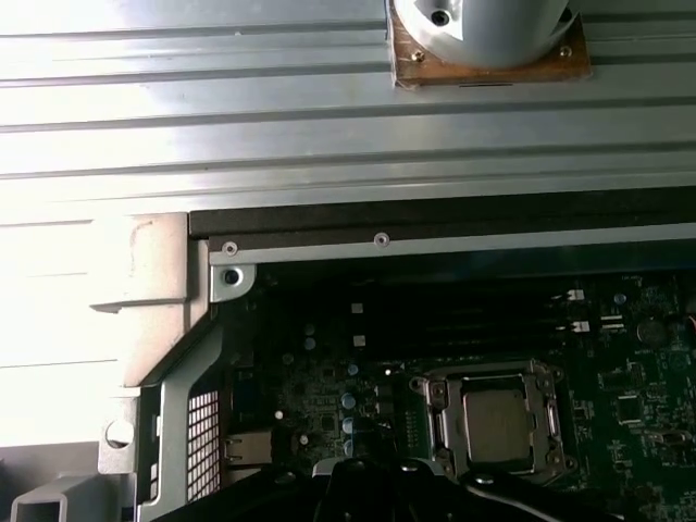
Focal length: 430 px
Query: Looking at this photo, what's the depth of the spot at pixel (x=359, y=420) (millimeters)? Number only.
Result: 271
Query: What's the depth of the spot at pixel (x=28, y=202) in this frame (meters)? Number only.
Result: 0.319
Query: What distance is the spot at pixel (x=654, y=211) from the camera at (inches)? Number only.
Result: 5.8
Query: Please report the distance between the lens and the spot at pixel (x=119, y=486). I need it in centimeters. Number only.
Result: 27.8
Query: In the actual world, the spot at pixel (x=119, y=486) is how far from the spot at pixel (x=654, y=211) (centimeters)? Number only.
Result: 33.1
